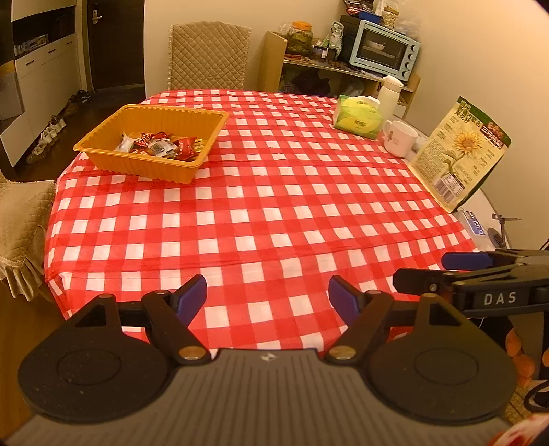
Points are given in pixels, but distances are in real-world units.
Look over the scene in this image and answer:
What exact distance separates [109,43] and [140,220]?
124.31 inches

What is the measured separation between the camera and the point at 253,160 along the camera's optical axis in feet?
1.685

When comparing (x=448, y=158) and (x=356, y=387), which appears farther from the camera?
(x=448, y=158)

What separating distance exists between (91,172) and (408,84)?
171.1 centimetres

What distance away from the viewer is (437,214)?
49.7 centimetres

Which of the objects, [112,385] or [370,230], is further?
[370,230]

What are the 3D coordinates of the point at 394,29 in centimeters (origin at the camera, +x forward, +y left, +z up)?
(106.0, -73.7, 109.3)

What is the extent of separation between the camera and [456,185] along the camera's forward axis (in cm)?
49.1

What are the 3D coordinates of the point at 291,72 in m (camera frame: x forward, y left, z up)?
(1.459, -0.149, 0.924)

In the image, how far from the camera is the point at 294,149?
57.3 cm

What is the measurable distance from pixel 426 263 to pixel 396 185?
0.713 ft

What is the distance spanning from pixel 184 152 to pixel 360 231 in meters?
0.357

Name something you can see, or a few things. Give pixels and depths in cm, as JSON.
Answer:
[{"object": "sunflower-printed bag", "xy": [460, 154], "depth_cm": 48.2}, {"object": "white mug", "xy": [400, 137], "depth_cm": 60.3}, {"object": "orange ribbed tray", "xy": [103, 136], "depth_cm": 43.9}, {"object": "green tissue pack", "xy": [359, 115], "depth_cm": 64.7}]

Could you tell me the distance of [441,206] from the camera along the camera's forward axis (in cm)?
52.8

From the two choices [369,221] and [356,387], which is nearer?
[356,387]

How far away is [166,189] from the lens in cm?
42.0

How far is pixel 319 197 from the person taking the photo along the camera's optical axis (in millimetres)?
470

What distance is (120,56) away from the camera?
224.4 centimetres
